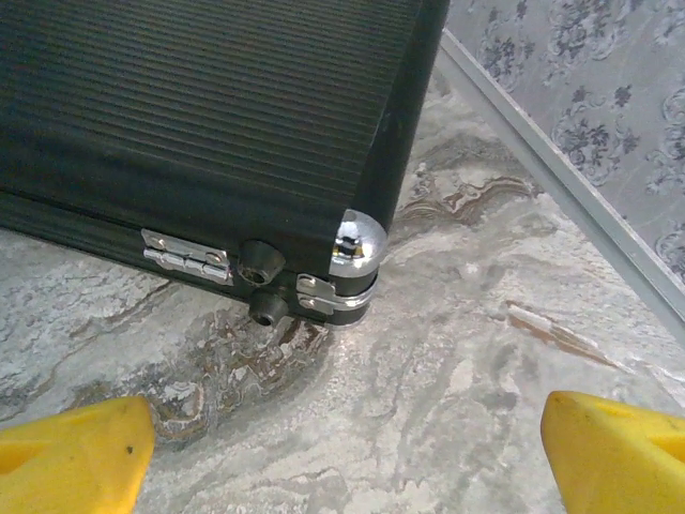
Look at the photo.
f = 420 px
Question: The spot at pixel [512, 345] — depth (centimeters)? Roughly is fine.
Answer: About 18 cm.

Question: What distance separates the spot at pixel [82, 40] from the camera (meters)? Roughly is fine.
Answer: Around 0.17 m.

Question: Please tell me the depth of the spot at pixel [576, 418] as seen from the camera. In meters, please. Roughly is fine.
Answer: Depth: 0.08 m.

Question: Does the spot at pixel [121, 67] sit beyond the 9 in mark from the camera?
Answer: No.

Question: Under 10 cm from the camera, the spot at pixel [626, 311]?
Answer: No.

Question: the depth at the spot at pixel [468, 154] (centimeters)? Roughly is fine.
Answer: I'd say 25 cm.

